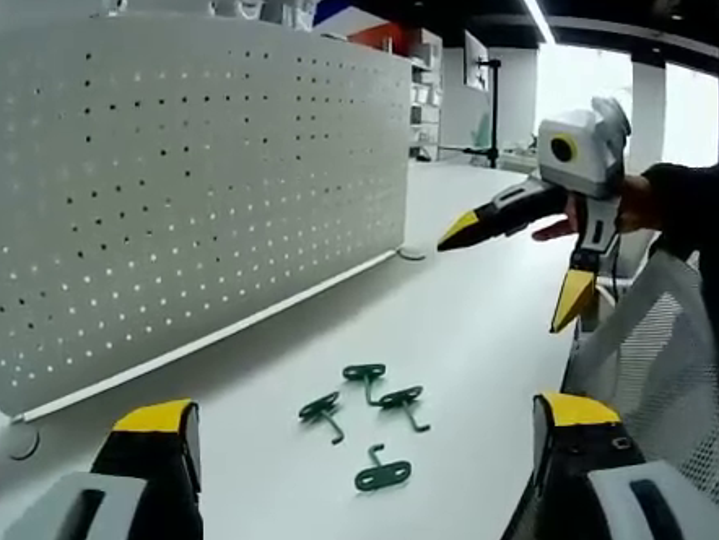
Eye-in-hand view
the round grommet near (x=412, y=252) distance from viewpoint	26.2 inches.
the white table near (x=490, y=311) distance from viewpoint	18.5 inches.
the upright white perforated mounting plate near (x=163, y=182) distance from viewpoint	11.5 inches.
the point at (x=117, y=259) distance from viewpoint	10.9 inches.
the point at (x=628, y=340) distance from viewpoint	11.0 inches.
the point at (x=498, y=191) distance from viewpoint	49.2 inches.
